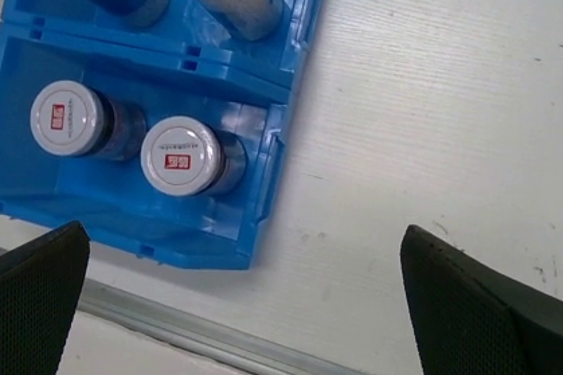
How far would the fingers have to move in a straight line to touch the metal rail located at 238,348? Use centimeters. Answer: 37.1
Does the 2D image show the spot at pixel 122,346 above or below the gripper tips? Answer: below
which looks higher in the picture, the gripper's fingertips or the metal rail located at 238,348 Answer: the gripper's fingertips
